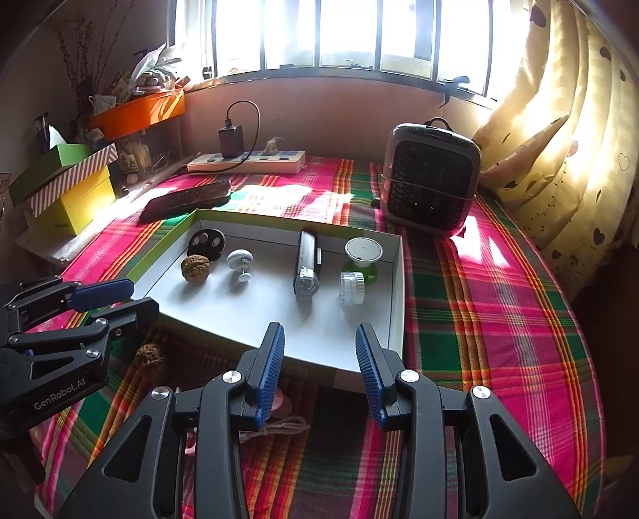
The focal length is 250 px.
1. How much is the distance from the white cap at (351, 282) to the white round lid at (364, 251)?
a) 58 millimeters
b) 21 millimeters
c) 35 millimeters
c) 35 millimeters
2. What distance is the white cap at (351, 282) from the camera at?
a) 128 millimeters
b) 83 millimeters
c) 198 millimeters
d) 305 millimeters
c) 198 millimeters
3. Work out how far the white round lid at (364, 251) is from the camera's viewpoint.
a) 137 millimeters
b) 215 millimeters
b) 215 millimeters
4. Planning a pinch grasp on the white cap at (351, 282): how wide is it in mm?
20 millimeters
